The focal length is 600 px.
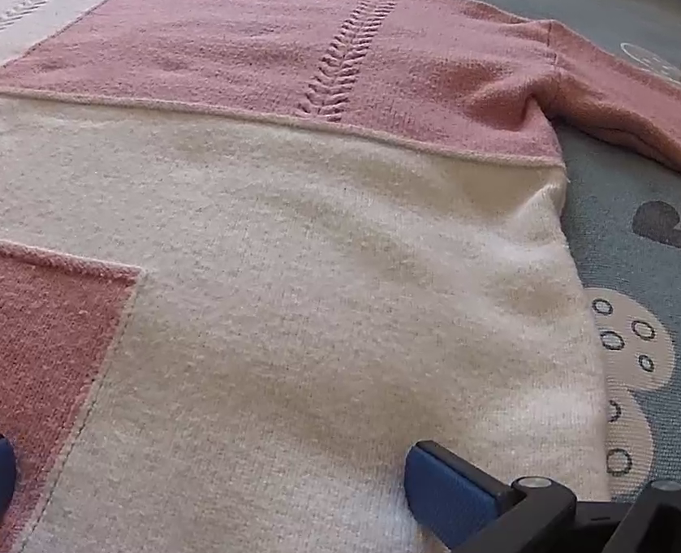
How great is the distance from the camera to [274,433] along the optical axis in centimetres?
14.9

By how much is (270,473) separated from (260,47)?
0.771 ft

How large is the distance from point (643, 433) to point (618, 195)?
12.7 centimetres

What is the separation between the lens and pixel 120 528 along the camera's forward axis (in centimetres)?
12.5

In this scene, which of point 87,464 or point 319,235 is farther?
point 319,235

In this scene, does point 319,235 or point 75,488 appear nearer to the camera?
point 75,488

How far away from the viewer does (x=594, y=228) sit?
235 millimetres

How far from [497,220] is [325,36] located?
16.4 centimetres

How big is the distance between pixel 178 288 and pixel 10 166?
102 millimetres

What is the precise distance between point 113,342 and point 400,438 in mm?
83

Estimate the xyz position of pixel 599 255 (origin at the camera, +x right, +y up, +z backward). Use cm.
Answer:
(10.3, 0.9, -22.3)

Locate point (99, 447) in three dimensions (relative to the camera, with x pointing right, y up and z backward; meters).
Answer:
(-0.060, -0.043, -0.139)

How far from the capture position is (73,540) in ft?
0.393

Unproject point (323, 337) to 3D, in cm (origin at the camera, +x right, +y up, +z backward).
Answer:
(-0.5, -1.7, -17.2)

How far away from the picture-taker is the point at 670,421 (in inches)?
6.71

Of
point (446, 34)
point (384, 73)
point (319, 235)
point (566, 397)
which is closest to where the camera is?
point (566, 397)

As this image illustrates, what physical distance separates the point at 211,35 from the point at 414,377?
0.776 feet

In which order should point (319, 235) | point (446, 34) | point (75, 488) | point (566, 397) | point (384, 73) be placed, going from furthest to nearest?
point (446, 34)
point (384, 73)
point (319, 235)
point (566, 397)
point (75, 488)

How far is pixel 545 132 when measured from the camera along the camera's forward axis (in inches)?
10.27

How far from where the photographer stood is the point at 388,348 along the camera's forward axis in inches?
6.82

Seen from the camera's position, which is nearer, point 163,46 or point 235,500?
point 235,500

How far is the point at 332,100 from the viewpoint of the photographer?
0.270 metres

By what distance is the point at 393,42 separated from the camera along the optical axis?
324 mm
